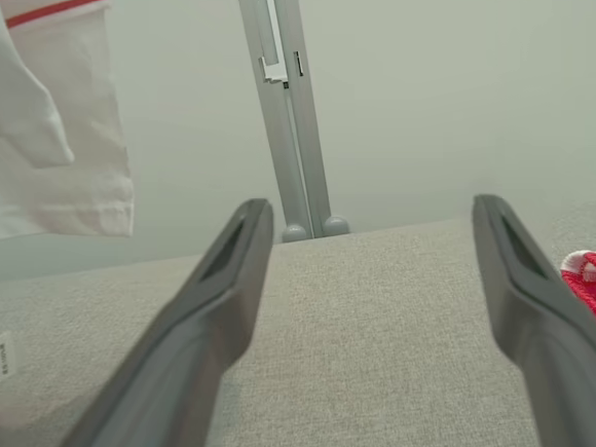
Of the spot at (x=309, y=424) and the spot at (x=86, y=52), the one sitting further away is the spot at (x=309, y=424).
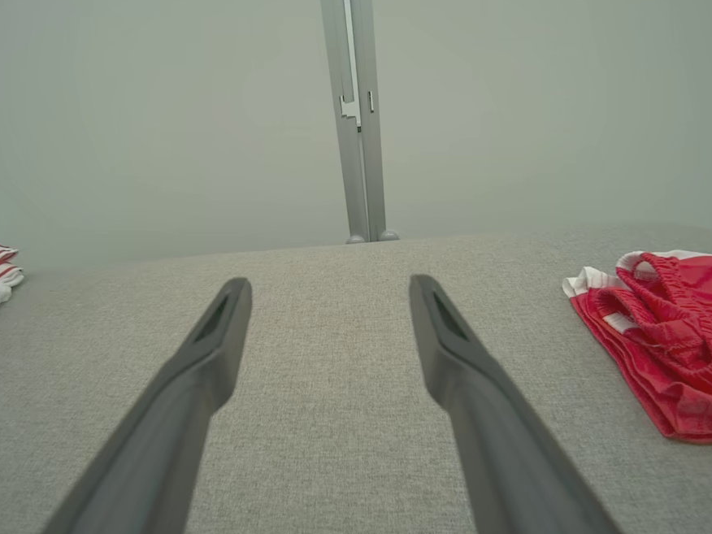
Of the spot at (x=443, y=314) and the spot at (x=689, y=223), the one sitting further away is the spot at (x=689, y=223).
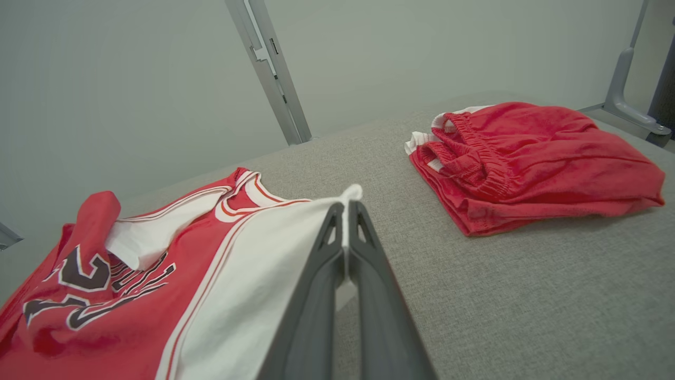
Of the spot at (x=128, y=51) and the spot at (x=611, y=63), the one sitting further away is the spot at (x=611, y=63).
